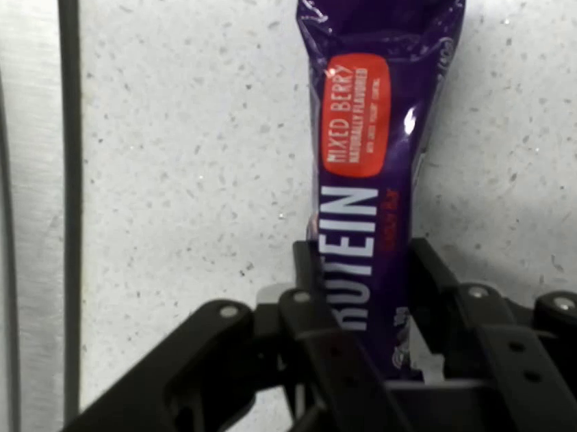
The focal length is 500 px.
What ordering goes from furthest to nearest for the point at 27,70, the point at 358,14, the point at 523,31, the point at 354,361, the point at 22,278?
the point at 22,278 > the point at 27,70 > the point at 523,31 > the point at 358,14 > the point at 354,361

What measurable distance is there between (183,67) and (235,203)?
56mm

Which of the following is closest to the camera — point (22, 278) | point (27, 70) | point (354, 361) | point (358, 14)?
point (354, 361)

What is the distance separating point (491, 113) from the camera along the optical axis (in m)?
0.179

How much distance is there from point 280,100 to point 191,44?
0.128 feet

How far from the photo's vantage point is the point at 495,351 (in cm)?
9.6

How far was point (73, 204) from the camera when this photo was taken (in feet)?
0.676

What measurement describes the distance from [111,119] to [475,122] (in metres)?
0.138

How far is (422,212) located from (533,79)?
59 millimetres

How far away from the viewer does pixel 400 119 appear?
0.142m

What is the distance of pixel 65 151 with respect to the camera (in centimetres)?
20.0

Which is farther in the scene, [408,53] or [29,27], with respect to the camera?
[29,27]

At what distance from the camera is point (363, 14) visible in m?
0.137

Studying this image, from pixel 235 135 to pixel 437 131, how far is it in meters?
0.074

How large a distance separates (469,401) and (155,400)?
57mm

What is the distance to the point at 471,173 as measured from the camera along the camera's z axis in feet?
0.606

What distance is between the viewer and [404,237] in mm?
151

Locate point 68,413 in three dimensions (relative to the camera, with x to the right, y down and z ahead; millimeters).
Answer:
(-103, 93, 230)

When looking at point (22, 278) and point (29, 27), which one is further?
point (22, 278)

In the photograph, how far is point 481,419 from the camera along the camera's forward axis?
87 mm

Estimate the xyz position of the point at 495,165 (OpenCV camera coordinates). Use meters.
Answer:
(0.075, -0.018, 0.183)

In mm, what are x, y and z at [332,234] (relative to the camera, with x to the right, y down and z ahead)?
(13, 5, 150)
